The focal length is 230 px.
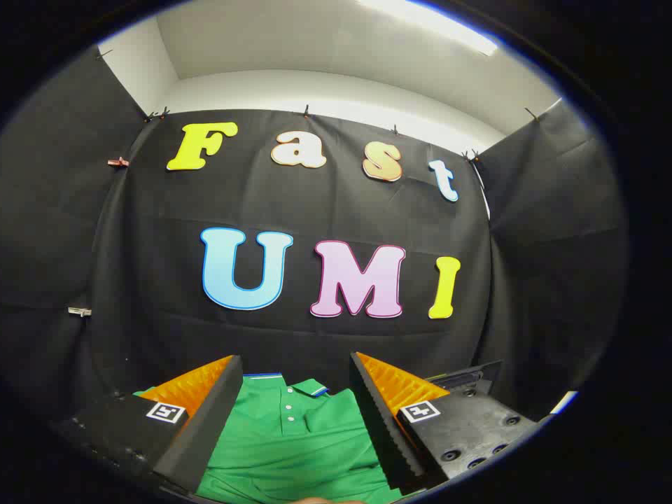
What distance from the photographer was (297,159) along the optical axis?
887mm

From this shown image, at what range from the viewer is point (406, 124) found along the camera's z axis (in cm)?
116.3

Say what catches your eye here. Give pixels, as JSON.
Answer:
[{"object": "green polo shirt", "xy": [293, 448]}, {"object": "bright light strip", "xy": [433, 24]}, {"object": "collar", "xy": [311, 386]}]

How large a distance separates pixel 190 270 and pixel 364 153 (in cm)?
94.0

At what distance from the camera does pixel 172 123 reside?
2.444ft

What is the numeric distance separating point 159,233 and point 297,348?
0.706 m

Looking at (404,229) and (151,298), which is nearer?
(151,298)

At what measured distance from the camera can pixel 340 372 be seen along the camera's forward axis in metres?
0.756

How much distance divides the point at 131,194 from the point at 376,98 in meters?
1.503

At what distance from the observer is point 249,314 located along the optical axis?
0.709 metres

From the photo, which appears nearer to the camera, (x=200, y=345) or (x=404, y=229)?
(x=200, y=345)

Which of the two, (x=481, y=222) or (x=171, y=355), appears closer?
(x=171, y=355)

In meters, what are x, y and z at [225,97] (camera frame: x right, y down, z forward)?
(-0.549, -0.995, 0.868)

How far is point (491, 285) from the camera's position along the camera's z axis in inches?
41.99

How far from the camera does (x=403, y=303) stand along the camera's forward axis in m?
0.883

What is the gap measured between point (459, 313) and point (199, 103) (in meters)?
1.826

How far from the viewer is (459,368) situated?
2.995 feet

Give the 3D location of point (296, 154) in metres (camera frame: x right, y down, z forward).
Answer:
(-0.154, -0.484, 0.896)
